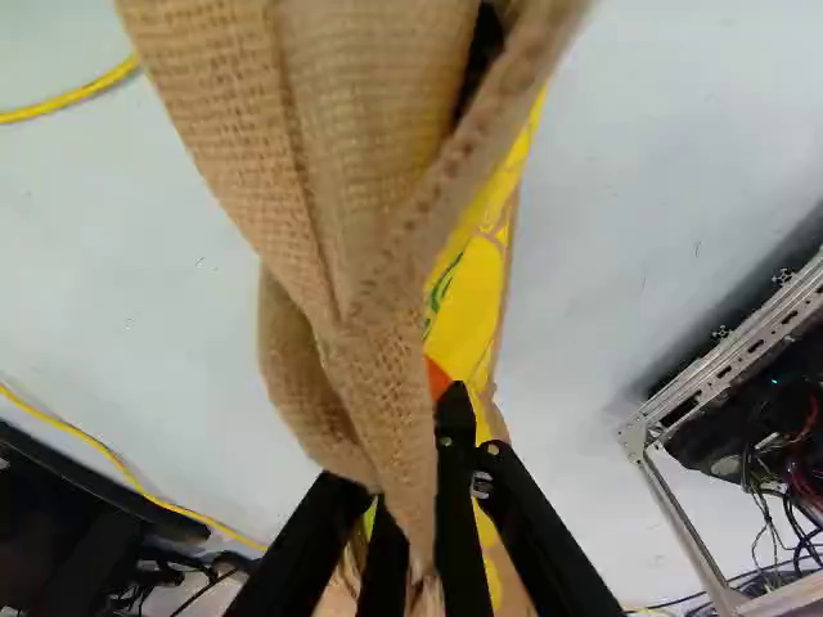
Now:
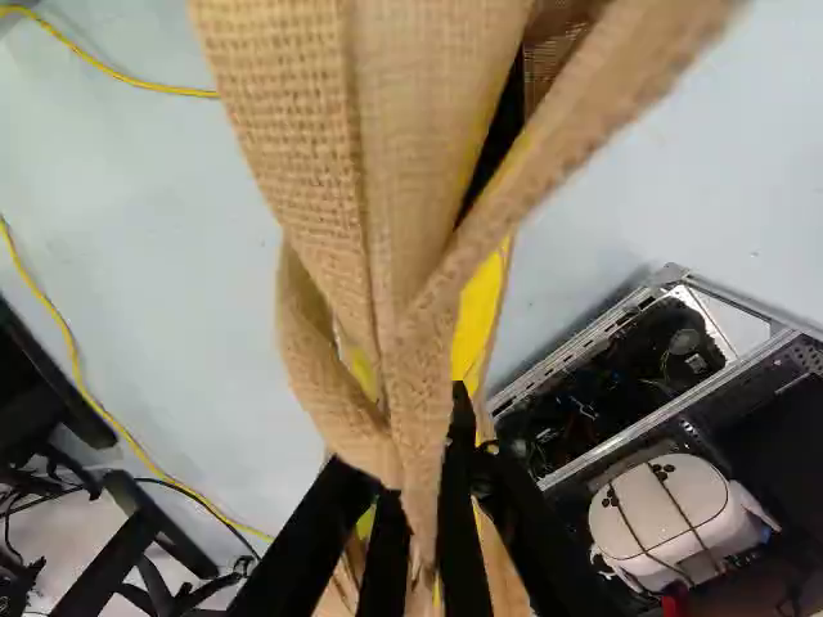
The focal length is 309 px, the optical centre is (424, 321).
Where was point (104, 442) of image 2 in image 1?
[198, 537]
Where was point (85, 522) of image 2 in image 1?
[215, 595]
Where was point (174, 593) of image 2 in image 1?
out of view
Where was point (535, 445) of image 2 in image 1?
[752, 457]
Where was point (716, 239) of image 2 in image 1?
out of view
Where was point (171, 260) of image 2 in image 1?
[167, 345]
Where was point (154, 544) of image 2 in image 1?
hidden
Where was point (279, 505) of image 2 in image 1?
hidden
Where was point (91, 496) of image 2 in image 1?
[210, 577]
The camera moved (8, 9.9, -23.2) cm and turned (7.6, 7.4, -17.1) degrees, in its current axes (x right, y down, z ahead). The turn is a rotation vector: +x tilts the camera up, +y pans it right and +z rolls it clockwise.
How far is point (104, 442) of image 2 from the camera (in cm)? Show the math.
In image 1: (198, 537)
Lens distortion: too large to triangulate
Depth by eye ≈ 87.3 cm
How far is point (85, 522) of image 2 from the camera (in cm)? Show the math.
In image 1: (215, 595)
Lens distortion: too large to triangulate
Depth by eye ≈ 107.7 cm
